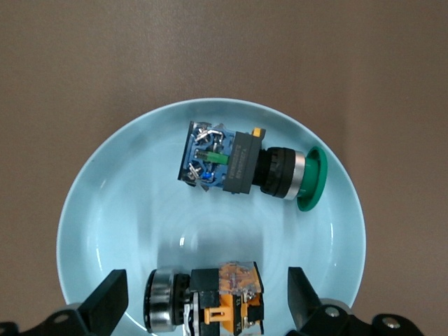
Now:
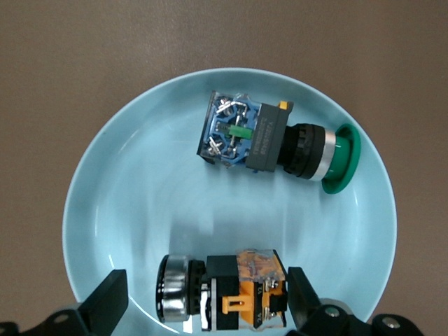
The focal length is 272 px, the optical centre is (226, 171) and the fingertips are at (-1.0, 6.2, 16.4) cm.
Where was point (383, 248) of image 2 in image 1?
[355, 258]
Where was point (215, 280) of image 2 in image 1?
[197, 294]
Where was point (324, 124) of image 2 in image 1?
[297, 147]
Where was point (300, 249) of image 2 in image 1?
[279, 261]
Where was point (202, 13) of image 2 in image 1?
[182, 44]
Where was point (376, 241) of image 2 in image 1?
[348, 251]
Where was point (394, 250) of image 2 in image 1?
[364, 258]
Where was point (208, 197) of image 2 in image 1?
[192, 214]
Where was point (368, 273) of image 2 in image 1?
[341, 281]
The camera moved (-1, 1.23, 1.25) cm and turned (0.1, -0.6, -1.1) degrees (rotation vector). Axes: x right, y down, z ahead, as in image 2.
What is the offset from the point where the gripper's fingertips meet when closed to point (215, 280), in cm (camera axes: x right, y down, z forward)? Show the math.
Match in image 1: (197, 294)
Lens distortion: small
Without the rotation = (197, 294) rotated by (-0.1, 0.6, 1.1) degrees = (197, 294)
Shift in x = 197 − 215 = -18 px
Pixels from centre = 197 − 226 = -29 px
Depth = (focal length × move right − pixels from centre × move ahead) / shift = (272 × (-1) − (-29) × 1.25) / (-18) = (-272 − (-36.25)) / (-18) = -235.75 / (-18) = 13.1 cm
Right of the camera = (x − centre x) × depth / focal length = (215 − 226) × 13.1 / 272 = -0.5 cm
Down from the camera = (y − centre y) × depth / focal length = (280 − 171) × 13.1 / 272 = 5.2 cm
From the fingertips = (right, down, depth) − fingertips = (-0.5, 5.2, 13.1) − (-1.0, 6.2, 16.4) = (0.5, -1.0, -3.3) cm
Would closing now pinch that exact spot? maybe
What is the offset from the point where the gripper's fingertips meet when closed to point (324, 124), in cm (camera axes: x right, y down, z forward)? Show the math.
Match in image 1: (297, 147)
Lens distortion: small
Without the rotation = (297, 147) rotated by (-0.1, 0.6, 1.1) degrees = (300, 149)
Shift in y = 149 − 124 = 25 px
Pixels from centre = 149 − 171 = -22 px
Depth = (focal length × move down − pixels from centre × move ahead) / shift = (272 × 1.23 − (-22) × 1.25) / 25 = (334.56 − (-27.5)) / 25 = 362.06 / 25 = 14.5 cm
Right of the camera = (x − centre x) × depth / focal length = (324 − 226) × 14.5 / 272 = 5.2 cm
Down from the camera = (y − centre y) × depth / focal length = (124 − 171) × 14.5 / 272 = -2.5 cm
From the fingertips = (right, down, depth) − fingertips = (5.2, -2.5, 14.5) − (-1.0, 6.2, 16.4) = (6.2, -8.7, -1.9) cm
Would closing now pinch that exact spot? no
